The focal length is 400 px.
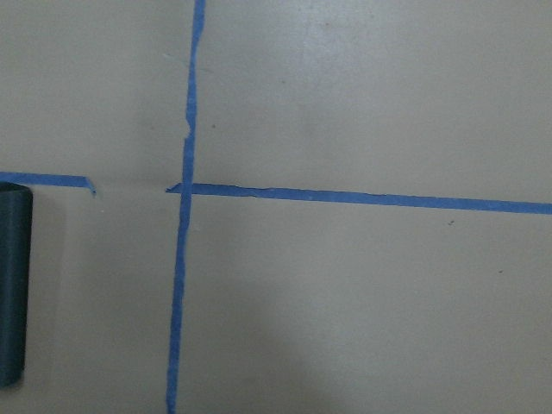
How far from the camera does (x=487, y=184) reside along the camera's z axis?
0.36m

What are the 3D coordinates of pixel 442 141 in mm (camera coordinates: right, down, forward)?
(151, -58, 363)

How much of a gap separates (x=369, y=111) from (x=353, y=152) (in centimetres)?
3.9

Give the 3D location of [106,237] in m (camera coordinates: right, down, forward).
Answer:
(-0.153, 0.029, 0.358)

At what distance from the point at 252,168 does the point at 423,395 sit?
26.1 cm

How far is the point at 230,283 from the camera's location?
0.36 meters

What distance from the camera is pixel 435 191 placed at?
36.4 centimetres

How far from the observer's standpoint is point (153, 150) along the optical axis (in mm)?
358

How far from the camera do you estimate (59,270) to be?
35.7 centimetres

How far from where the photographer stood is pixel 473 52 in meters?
0.36

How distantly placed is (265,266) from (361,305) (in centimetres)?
9.5

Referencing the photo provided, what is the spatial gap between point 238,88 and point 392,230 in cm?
19.0

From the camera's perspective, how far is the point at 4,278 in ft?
1.11

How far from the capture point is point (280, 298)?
362mm

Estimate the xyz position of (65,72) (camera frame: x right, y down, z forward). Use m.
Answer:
(-0.189, -0.119, 0.355)

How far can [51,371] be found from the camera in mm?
358

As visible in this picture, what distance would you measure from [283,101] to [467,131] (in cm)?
17.0
